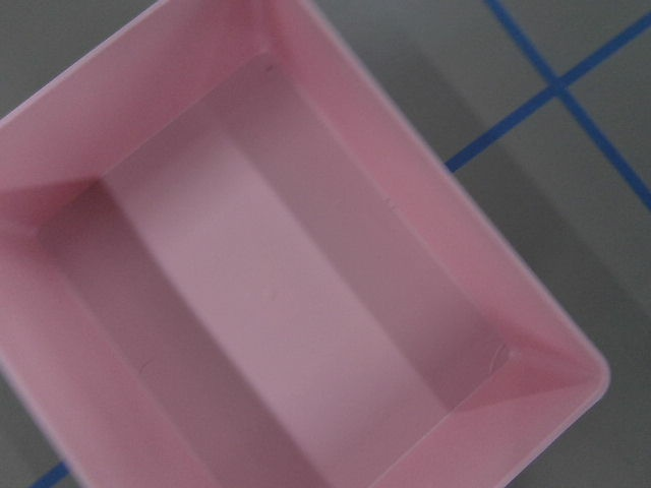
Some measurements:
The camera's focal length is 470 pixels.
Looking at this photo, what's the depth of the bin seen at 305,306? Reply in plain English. 13.6 inches.
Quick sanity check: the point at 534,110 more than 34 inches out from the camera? no
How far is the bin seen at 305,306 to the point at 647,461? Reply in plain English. Best guess: 10.5 inches.
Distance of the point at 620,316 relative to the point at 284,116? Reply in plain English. It's about 11.5 inches.
